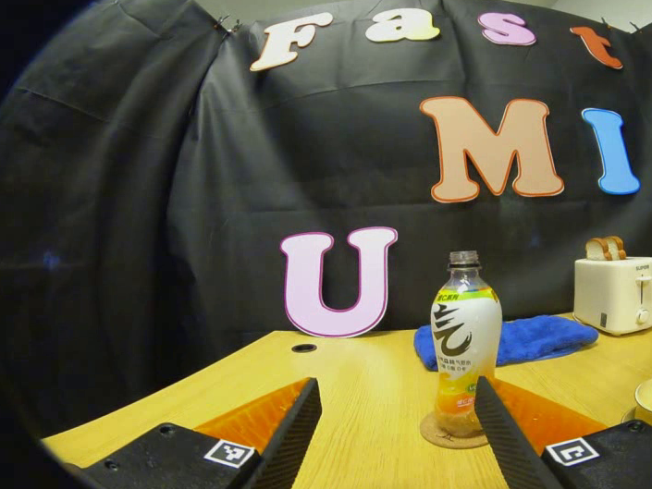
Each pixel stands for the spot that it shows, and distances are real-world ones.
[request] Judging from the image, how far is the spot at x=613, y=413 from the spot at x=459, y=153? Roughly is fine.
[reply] 65 centimeters.
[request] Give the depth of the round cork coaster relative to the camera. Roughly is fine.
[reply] 20 centimeters.
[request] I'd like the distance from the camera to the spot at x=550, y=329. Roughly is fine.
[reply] 37 centimeters.
